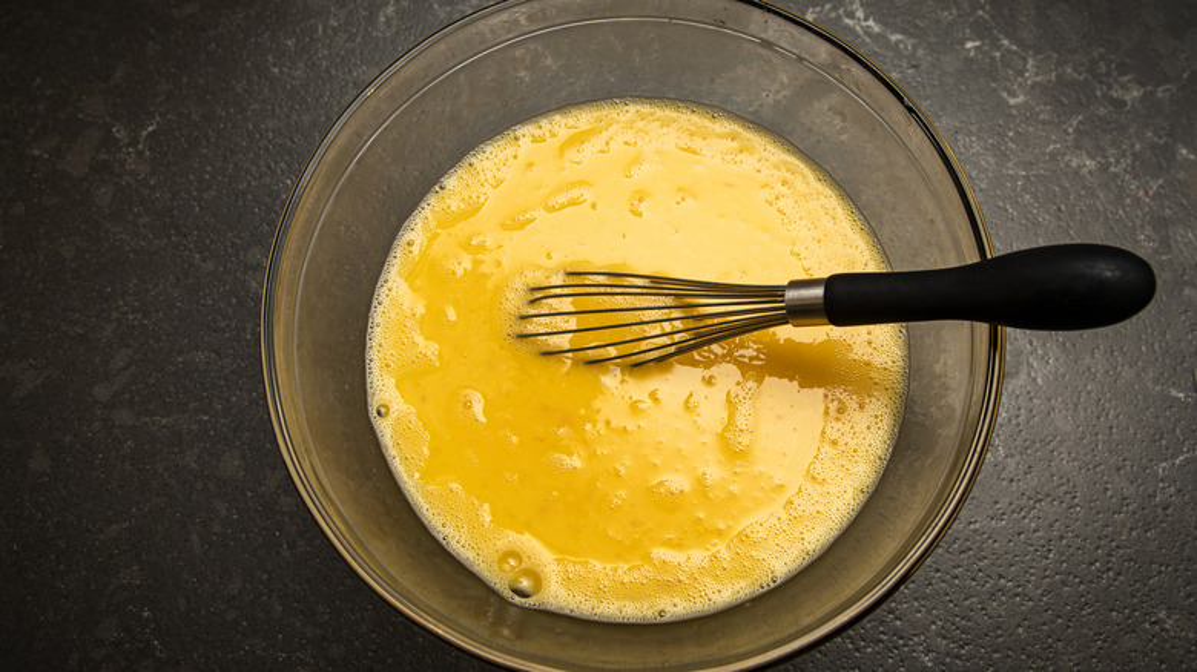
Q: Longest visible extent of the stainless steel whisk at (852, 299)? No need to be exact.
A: Approx. 224 mm.
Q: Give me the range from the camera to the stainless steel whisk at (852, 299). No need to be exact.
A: Approx. 396 mm.
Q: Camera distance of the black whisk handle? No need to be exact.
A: Approx. 371 mm.
